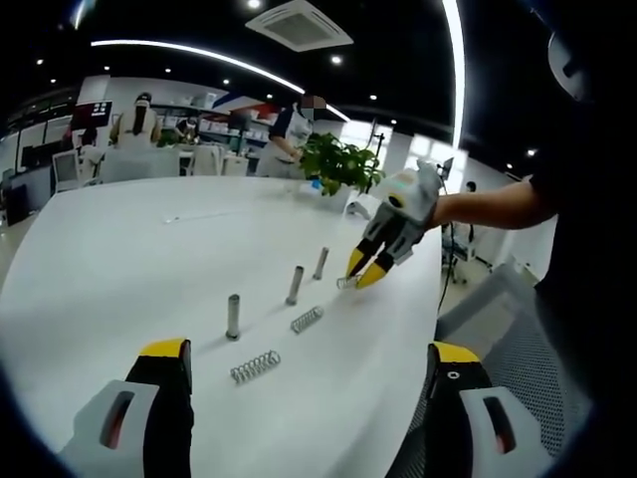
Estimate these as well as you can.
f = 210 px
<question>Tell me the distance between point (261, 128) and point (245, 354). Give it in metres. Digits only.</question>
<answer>5.24</answer>
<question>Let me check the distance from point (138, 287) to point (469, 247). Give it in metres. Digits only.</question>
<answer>3.51</answer>
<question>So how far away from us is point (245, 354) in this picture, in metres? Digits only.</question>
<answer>0.19</answer>
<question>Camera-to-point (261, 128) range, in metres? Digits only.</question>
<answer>4.37</answer>
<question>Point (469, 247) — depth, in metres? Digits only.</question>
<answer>2.58</answer>
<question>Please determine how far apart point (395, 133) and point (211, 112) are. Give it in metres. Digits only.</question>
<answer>4.46</answer>
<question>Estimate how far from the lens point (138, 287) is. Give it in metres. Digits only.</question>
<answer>0.21</answer>
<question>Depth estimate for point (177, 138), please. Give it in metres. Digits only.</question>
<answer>2.60</answer>
